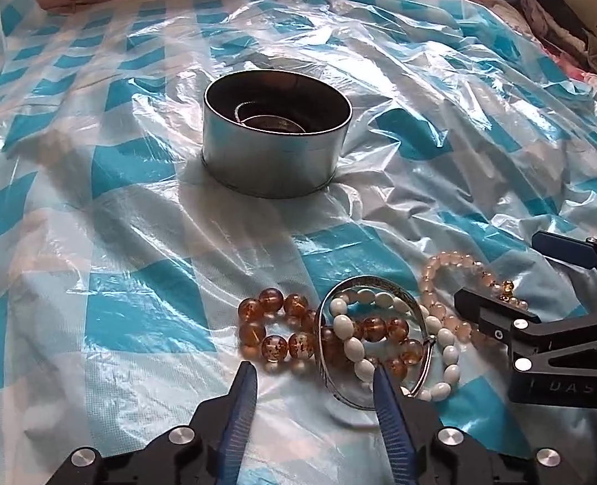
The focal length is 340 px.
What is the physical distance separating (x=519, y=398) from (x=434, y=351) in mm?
48

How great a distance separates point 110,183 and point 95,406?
139mm

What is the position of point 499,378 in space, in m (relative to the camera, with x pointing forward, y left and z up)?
(0.133, -0.097, -0.062)

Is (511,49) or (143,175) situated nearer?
(143,175)

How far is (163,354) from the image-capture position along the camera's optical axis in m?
0.12

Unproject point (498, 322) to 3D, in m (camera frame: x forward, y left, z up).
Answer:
(0.137, -0.094, -0.035)

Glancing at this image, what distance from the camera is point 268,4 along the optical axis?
520 millimetres

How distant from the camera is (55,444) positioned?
80 millimetres

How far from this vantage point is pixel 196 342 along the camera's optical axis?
136mm

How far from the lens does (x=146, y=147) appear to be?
214mm

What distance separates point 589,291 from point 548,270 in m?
0.06

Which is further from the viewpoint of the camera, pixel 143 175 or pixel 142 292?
pixel 143 175

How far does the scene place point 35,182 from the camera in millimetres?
188

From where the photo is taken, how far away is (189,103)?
264 millimetres

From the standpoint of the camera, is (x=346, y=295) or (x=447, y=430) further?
(x=346, y=295)

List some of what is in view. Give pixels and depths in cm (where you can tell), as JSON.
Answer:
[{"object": "amber bracelet", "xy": [284, 330]}, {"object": "pink bracelet", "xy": [453, 285]}, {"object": "blue-checked plastic sheet", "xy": [38, 236], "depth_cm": 15.5}, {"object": "metal tin", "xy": [276, 158], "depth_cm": 19.4}, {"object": "white bracelet", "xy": [354, 349]}]

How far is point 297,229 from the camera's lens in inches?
7.57

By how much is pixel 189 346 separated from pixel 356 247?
102 millimetres
